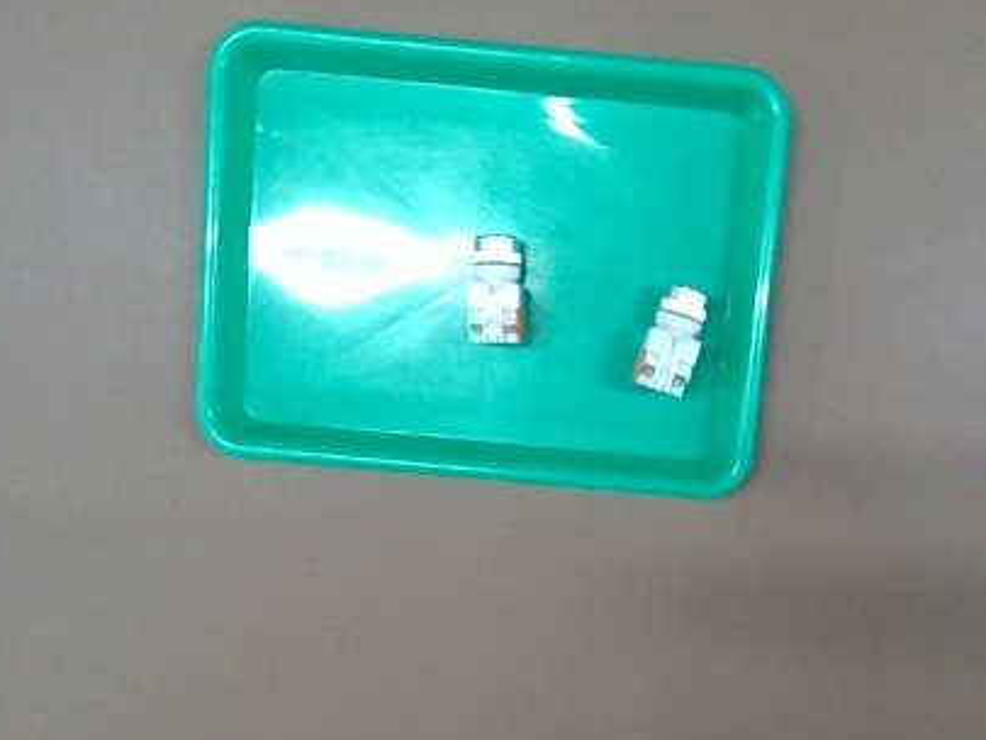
Edge to edge, how wide is the green tray?

approx. 13.3 inches

The green tray — depth?

approx. 23.1 inches

